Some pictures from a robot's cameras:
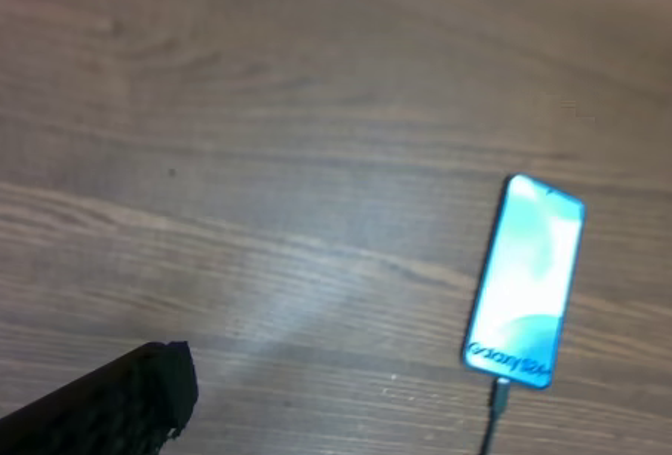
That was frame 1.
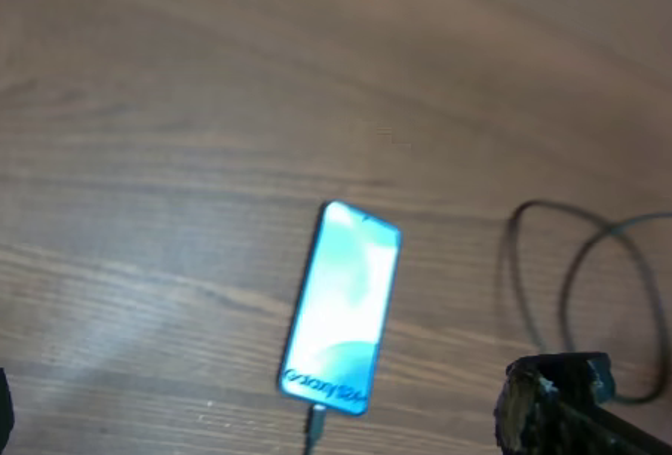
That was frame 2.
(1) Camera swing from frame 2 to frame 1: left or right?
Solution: left
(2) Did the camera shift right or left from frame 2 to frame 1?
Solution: left
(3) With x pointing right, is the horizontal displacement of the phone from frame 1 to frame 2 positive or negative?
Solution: negative
